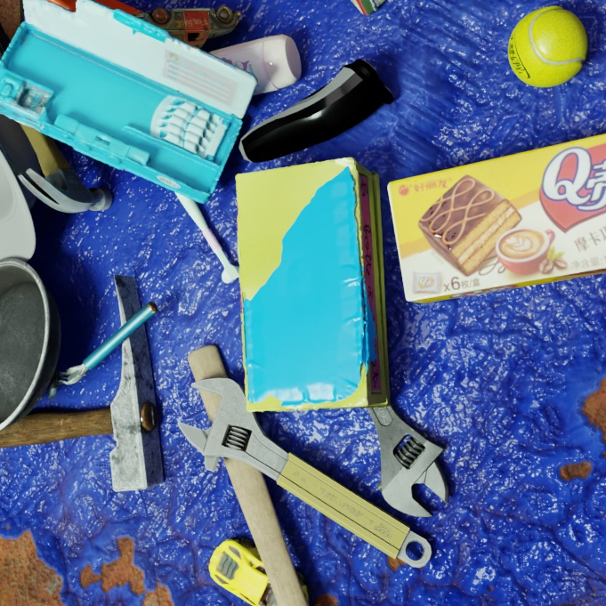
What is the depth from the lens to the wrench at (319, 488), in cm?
76.0
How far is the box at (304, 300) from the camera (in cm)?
74.1
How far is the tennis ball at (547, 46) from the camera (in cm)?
69.4
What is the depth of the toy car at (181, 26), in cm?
80.3
